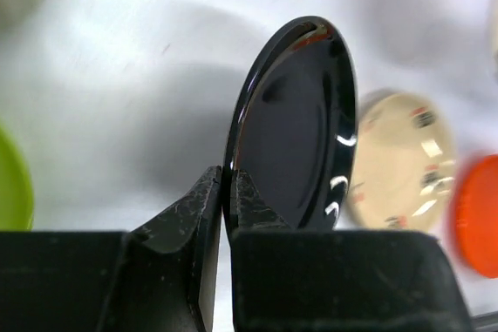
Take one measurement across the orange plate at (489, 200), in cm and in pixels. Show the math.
Physical span ≈ 14.9 cm
Opposite edges: (490, 155), (490, 277)
Span in the image = 277 - 155 = 122 px
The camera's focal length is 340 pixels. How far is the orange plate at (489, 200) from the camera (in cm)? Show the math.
Depth = focal length × physical span / span in the image = 340 × 14.9 / 122 = 41.5 cm
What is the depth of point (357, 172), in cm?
32.6
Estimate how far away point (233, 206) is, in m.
0.099
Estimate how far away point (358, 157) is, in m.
0.326
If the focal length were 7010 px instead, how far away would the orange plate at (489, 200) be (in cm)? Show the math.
Depth = focal length × physical span / span in the image = 7010 × 14.9 / 122 = 856.1 cm
